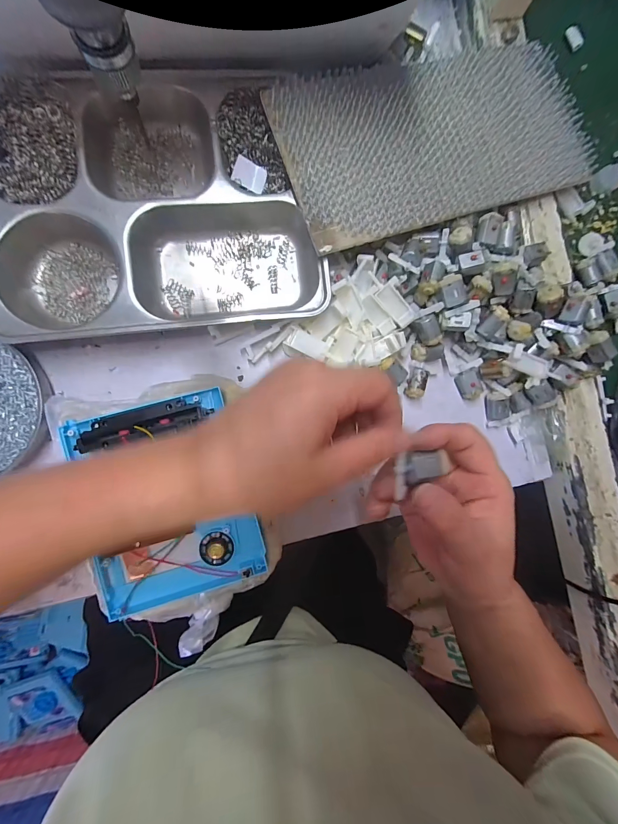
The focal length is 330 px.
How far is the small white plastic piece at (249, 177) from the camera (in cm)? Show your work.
Endpoints: (232, 166), (265, 185)
Real span ≈ 3.4 cm
Span in pixels = √((265 − 232)² + (185 − 166)²) = 38 px
Distance from the camera = focal length × real span / span in pixels = 330 × 3.4 / 38 = 29.5 cm
